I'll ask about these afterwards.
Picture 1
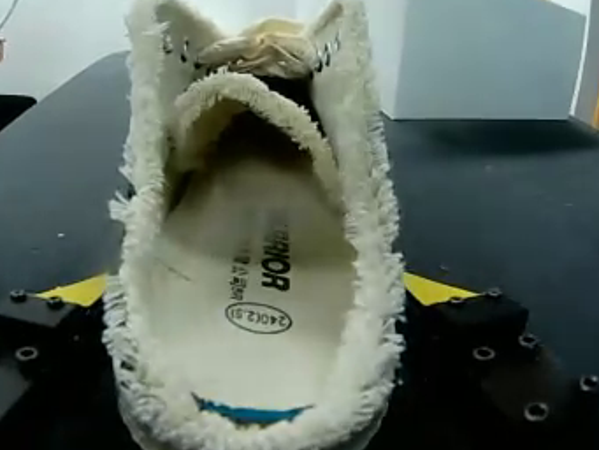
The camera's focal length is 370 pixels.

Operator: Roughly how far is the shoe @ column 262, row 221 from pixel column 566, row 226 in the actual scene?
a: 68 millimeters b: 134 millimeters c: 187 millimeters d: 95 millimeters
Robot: c
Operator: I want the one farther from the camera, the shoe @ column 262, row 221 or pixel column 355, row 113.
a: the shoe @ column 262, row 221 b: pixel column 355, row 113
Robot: a
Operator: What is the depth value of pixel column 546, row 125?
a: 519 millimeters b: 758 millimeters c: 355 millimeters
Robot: c
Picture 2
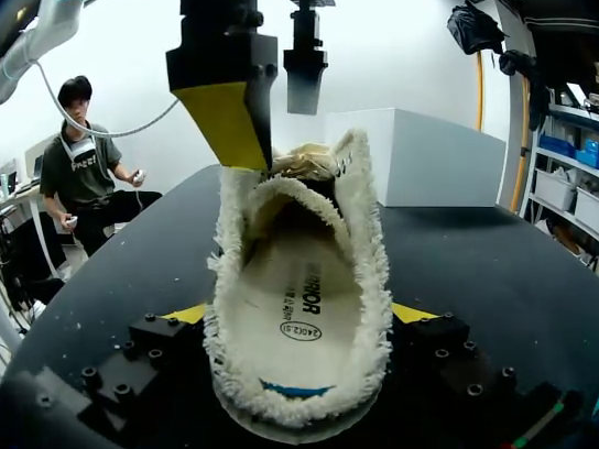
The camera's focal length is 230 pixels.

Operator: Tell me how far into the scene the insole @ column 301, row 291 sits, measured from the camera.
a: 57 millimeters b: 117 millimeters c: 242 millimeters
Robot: b
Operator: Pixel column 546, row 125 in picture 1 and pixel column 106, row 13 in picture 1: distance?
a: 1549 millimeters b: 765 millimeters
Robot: a
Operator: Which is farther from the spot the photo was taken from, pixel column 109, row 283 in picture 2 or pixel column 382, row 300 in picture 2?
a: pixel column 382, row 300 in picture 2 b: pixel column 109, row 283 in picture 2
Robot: b
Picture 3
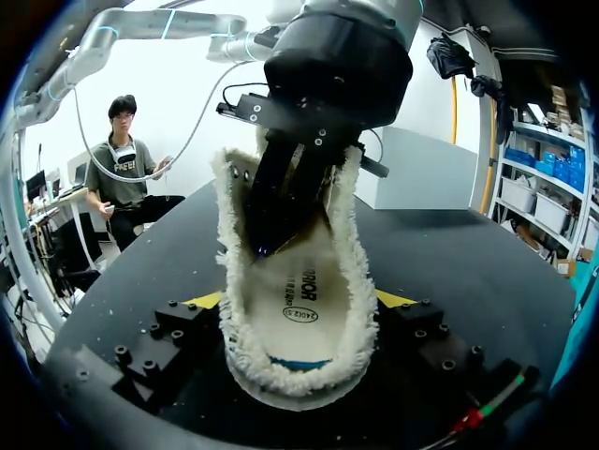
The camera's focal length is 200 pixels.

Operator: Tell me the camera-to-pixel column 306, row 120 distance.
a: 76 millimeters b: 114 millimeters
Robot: b
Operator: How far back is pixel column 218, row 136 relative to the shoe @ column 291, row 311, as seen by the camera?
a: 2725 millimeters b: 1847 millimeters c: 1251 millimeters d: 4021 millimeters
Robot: c
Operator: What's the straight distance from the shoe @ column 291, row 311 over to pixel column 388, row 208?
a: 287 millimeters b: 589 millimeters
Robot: a
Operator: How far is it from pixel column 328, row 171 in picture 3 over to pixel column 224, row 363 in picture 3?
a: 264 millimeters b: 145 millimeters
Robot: b
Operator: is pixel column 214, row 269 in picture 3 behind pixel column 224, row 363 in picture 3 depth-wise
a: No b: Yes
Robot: b
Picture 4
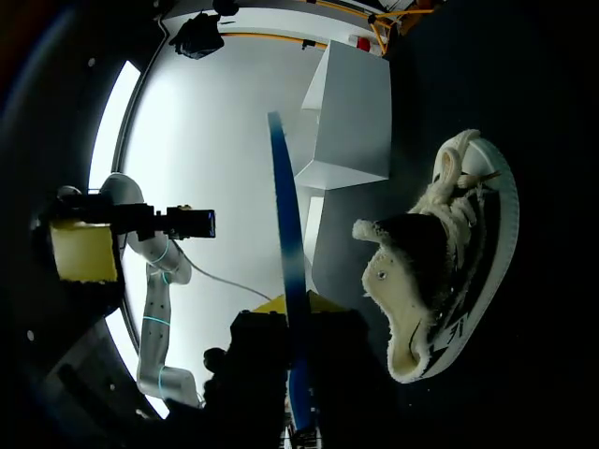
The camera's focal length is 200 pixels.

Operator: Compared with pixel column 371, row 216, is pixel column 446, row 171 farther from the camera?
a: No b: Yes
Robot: a
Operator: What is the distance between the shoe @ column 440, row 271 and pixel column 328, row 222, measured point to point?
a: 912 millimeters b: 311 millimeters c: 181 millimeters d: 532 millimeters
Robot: d
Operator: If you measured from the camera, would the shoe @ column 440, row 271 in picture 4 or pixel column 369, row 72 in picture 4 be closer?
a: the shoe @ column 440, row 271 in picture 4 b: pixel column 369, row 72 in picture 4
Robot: a
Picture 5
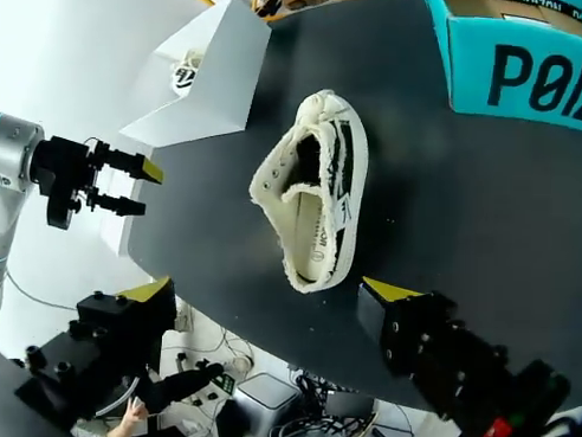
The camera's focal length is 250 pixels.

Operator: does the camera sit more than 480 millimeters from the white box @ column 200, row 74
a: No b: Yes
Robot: a
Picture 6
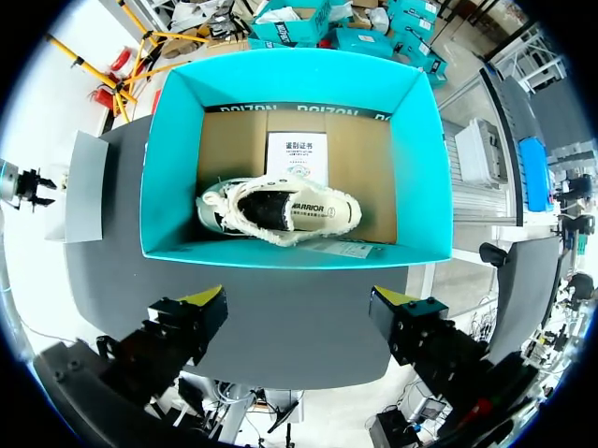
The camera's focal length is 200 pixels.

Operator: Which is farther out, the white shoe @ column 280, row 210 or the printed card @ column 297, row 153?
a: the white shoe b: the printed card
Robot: b
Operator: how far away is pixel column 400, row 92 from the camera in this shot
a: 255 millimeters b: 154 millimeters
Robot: a
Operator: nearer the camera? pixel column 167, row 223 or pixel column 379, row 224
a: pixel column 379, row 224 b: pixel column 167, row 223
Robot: b
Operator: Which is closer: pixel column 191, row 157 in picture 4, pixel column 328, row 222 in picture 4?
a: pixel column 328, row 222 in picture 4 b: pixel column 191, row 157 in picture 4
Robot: a
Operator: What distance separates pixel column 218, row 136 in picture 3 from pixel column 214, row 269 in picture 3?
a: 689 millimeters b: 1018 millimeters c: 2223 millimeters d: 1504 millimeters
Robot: d
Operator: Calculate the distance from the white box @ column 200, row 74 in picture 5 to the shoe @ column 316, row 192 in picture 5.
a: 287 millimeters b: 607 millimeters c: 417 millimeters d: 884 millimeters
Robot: a
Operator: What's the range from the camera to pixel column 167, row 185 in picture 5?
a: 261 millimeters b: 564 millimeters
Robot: b
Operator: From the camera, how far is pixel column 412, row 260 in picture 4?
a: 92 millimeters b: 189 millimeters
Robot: a
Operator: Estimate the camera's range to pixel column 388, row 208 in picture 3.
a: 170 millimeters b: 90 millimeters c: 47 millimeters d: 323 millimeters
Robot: d
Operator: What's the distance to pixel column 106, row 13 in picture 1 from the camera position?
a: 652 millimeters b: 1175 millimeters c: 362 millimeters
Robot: b
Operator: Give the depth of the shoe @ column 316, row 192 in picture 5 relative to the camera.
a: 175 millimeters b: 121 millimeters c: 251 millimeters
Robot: c
